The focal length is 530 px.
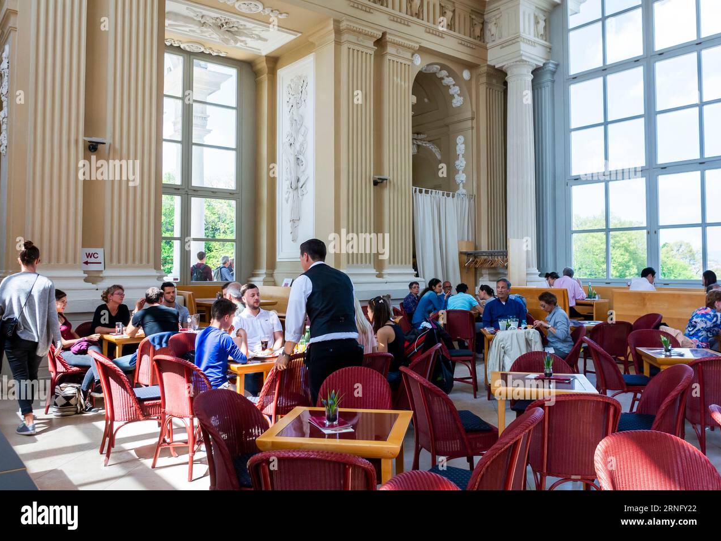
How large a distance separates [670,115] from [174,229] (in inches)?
365

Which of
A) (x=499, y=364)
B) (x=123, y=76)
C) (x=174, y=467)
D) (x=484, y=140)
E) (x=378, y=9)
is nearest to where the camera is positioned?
(x=174, y=467)

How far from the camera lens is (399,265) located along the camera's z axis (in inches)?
375

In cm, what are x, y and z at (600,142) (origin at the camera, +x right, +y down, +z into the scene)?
(478, -254, 1062)

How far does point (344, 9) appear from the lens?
28.4ft

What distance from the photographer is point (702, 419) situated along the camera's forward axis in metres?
3.74

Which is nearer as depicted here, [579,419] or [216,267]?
[579,419]

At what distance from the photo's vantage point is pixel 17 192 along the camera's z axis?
598cm

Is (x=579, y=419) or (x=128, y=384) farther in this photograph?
(x=128, y=384)

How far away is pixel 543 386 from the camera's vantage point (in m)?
3.23

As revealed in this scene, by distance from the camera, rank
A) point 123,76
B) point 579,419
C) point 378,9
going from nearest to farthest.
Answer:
point 579,419, point 123,76, point 378,9

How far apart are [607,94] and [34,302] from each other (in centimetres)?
1042

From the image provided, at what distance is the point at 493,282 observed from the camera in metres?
11.0

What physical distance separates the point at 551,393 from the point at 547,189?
29.5 feet

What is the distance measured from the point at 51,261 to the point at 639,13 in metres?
10.7

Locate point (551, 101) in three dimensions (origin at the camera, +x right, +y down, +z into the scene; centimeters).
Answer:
(401, -355, 1124)

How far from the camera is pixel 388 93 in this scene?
9.28m

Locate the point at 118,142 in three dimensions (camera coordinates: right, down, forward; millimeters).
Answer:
(-3039, -1605, 6674)

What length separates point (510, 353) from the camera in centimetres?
534

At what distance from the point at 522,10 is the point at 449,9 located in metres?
1.49

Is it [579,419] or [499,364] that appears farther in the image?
[499,364]

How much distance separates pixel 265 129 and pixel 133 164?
3896mm

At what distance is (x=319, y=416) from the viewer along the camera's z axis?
263 centimetres
